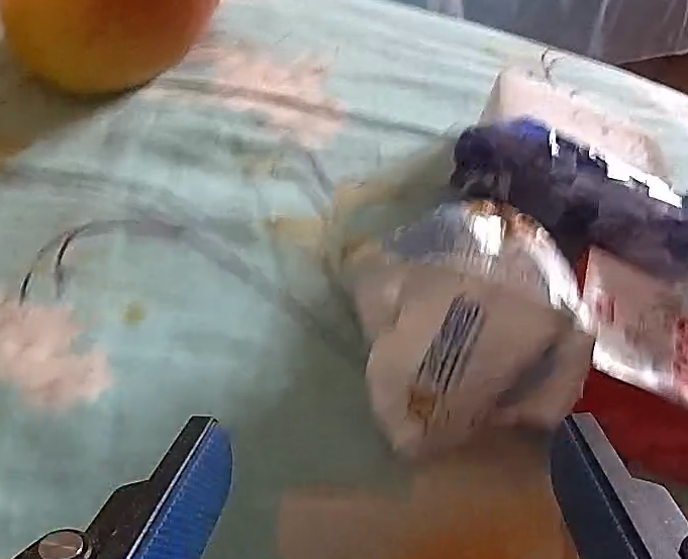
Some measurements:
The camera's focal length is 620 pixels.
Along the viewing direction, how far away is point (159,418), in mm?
147 millimetres
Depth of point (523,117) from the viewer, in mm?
216 millimetres
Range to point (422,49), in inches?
11.4 inches
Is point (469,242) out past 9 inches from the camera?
No
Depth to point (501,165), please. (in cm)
19.7 centimetres
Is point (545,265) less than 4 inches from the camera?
No
